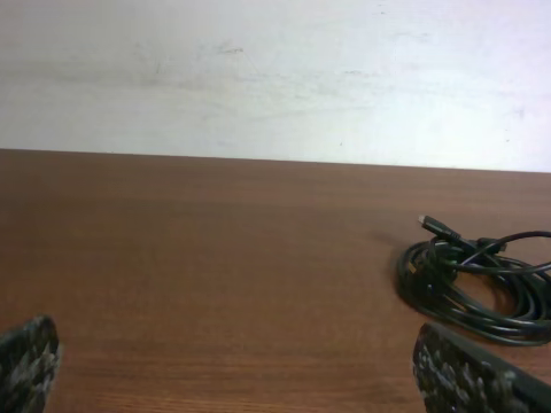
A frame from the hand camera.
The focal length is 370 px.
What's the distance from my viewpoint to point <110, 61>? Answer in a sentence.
From the viewpoint of this photo, point <110, 61> is 54.5 cm away.
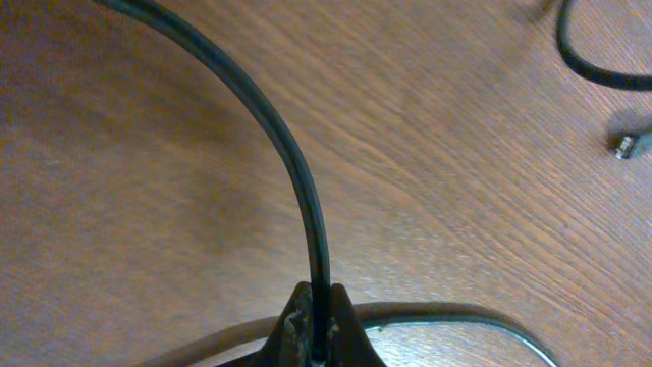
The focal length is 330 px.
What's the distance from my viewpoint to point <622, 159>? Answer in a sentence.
From the viewpoint of this photo, point <622, 159> is 20.0 cm away.
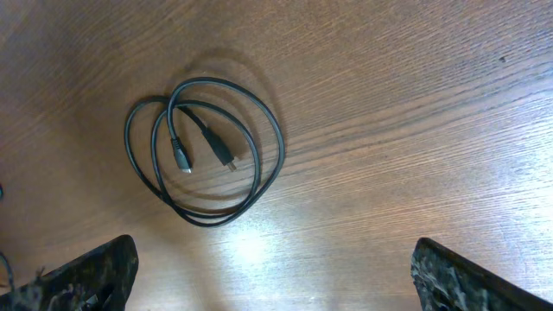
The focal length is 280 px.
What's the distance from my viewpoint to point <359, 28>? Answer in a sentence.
From the viewpoint of this photo, point <359, 28> is 20.7 cm away.
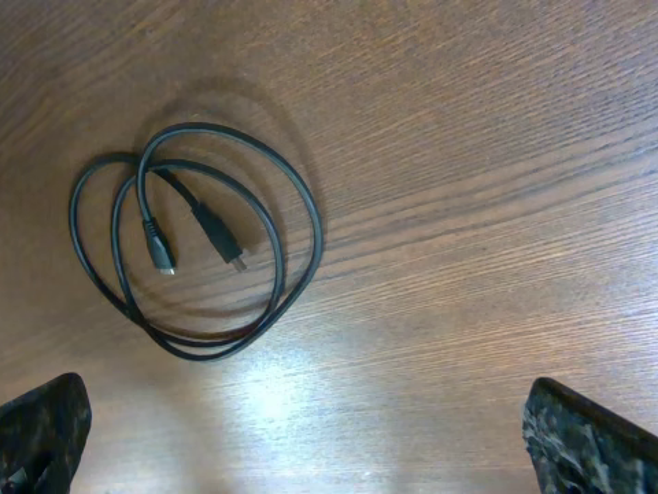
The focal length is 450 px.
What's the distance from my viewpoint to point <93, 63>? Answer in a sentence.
From the viewpoint of this photo, point <93, 63> is 26.6 cm away.
